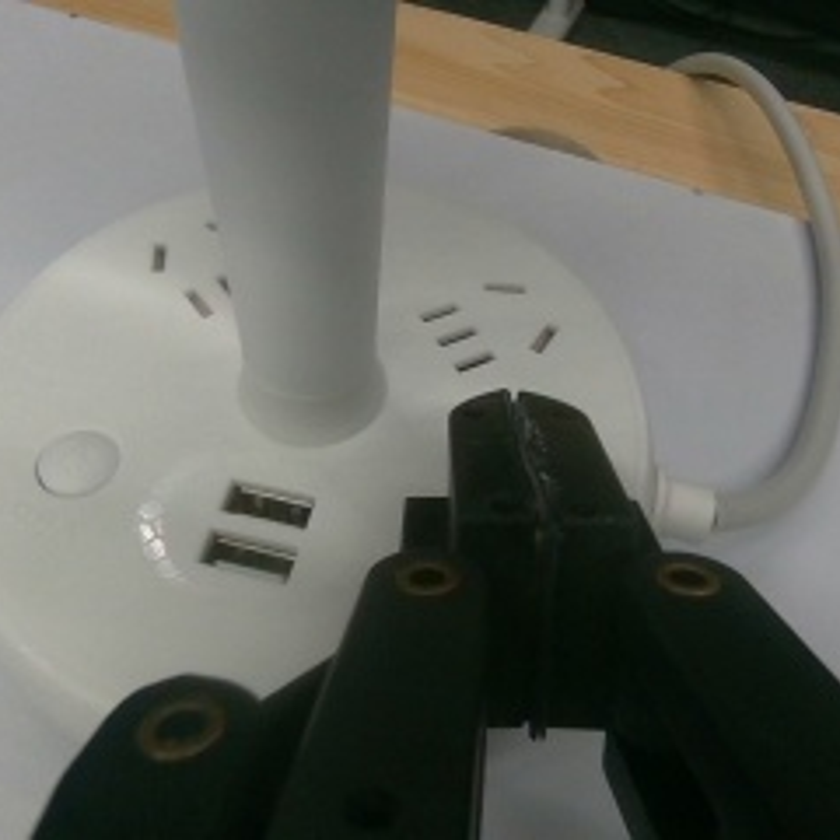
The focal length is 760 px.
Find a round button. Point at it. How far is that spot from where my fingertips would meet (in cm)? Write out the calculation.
Where the fingertips would meet: at (496, 463), depth ≈ 11.2 cm
Round button: at (78, 463), depth ≈ 11.9 cm
Ahead = object depth - fingertip depth = 11.9 - 11.2 = 0.7 cm
Right of the fingertips ≈ -6.5 cm
Down from the fingertips ≈ 0.0 cm
Straight-line distance = sqrt(ahead^2 + right^2 + down^2) = sqrt(0.7^2 + (-6.5)^2 + 0.0^2) = 6.5 cm
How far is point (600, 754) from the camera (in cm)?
12.3
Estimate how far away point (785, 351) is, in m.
0.187
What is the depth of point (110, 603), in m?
0.107
